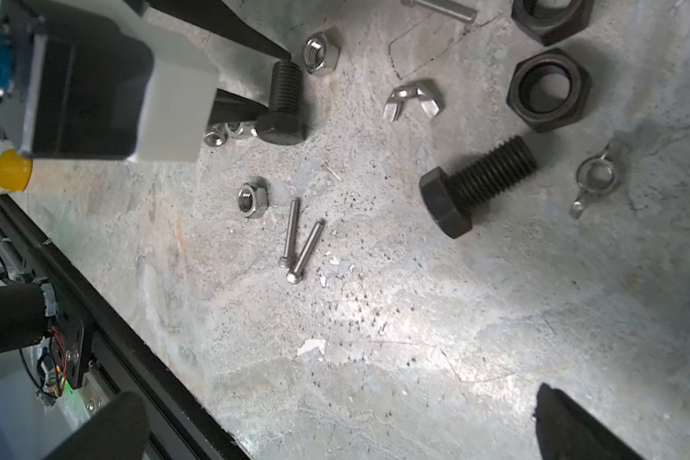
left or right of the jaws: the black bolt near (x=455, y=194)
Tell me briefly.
Right, I think.
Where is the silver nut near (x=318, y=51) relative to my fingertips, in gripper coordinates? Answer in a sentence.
Move the gripper 0.007 meters left, 0.056 meters up and 0.157 meters forward.
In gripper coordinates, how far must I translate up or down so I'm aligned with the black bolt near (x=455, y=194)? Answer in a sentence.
Go 0.021 meters up.
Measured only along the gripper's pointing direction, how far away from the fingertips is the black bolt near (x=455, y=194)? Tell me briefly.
0.069 meters along the approach axis.
